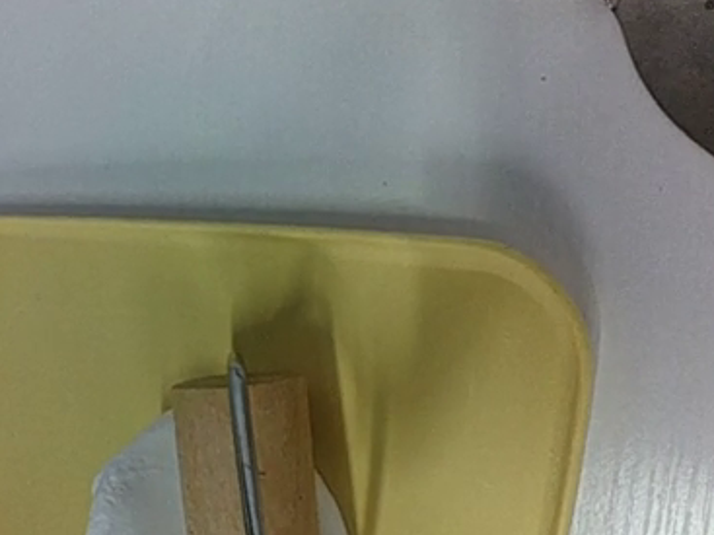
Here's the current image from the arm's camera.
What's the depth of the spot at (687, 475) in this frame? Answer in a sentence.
The distance from the camera to the spot at (687, 475) is 148 millimeters.

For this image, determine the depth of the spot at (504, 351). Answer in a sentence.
The distance from the camera to the spot at (504, 351) is 166 millimeters.

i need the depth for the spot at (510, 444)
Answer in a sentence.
Seen from the camera, the spot at (510, 444) lies at a depth of 167 millimeters.

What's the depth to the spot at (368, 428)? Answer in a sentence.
The spot at (368, 428) sits 185 millimeters from the camera.

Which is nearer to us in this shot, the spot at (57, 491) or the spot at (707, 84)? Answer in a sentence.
For the spot at (57, 491) versus the spot at (707, 84), closer to the camera is the spot at (707, 84).

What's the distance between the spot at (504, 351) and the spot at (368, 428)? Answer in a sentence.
The 3D distance between the spot at (504, 351) and the spot at (368, 428) comes to 46 millimeters.

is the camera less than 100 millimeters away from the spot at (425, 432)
nope

